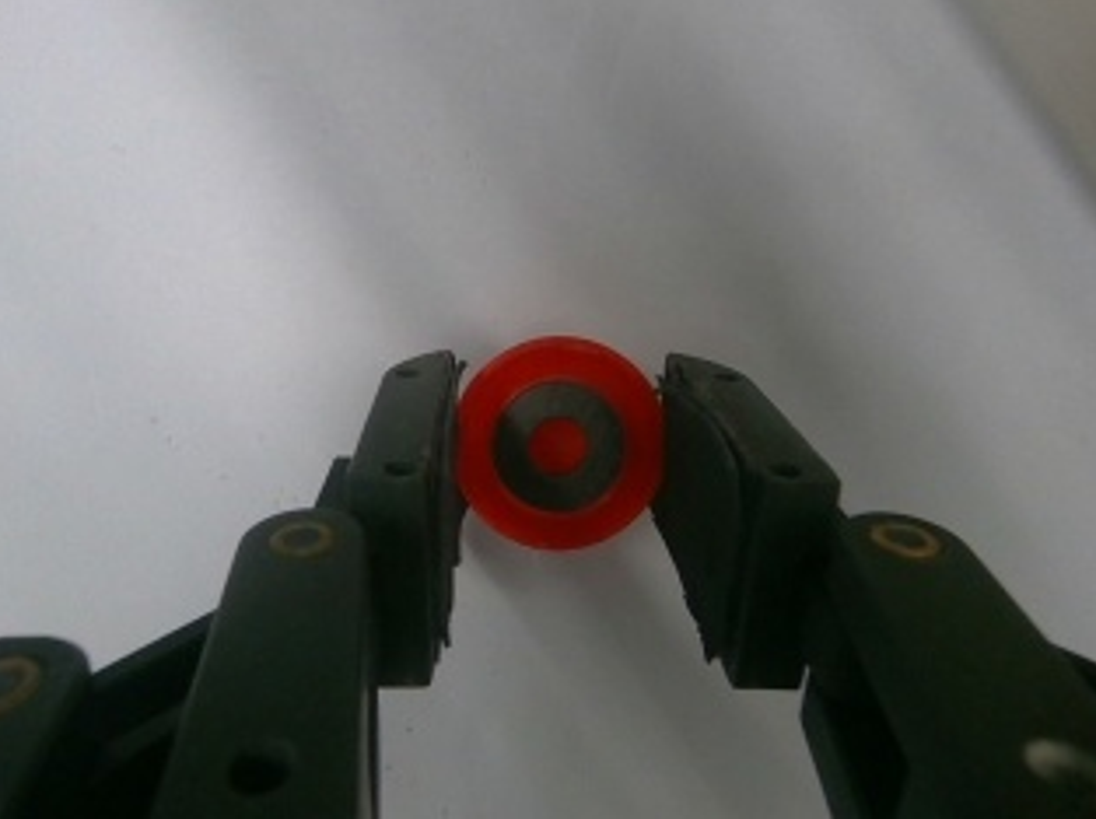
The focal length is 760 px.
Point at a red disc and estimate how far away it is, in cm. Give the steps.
Location: (576, 362)
Endpoints: (560, 337), (560, 547)
Span in the image = 547 - 337 = 210 px
Real span ≈ 2.6 cm
Distance from the camera = focal length * real span / span in the image = 760 * 2.6 / 210 = 9.4 cm
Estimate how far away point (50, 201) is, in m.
0.123
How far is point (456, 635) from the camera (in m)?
0.119
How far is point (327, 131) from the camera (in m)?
0.124
